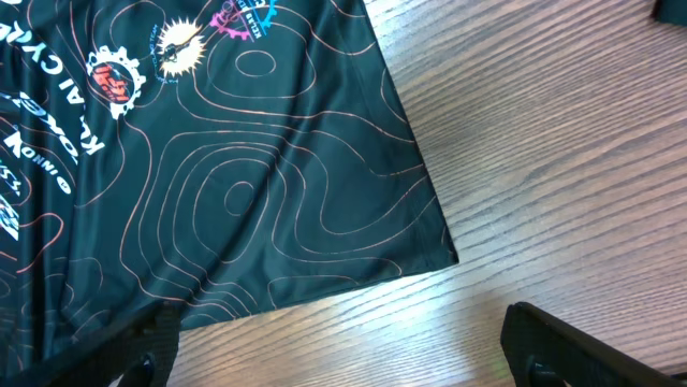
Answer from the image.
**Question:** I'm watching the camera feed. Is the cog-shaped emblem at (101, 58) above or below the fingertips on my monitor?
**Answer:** above

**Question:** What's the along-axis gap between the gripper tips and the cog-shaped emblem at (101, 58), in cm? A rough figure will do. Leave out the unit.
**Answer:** 17

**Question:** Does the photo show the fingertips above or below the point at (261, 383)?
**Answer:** above

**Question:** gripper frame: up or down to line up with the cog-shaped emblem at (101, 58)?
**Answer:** up

